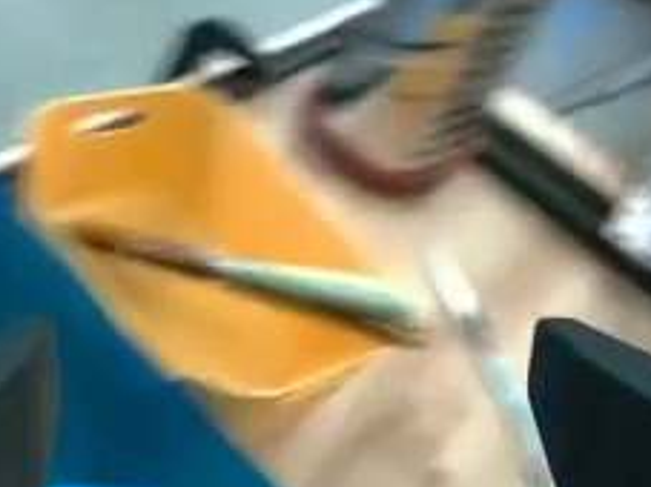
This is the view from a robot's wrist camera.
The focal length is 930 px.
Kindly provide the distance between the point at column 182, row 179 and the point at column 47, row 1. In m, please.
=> ~1.660 meters
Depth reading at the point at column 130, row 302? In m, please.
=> ~0.481 meters
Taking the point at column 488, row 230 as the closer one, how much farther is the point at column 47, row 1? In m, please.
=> ~1.348 meters
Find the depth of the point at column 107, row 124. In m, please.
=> ~0.520 meters
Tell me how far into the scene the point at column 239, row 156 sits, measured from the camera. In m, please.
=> ~0.534 meters
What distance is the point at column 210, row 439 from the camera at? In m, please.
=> ~0.410 meters
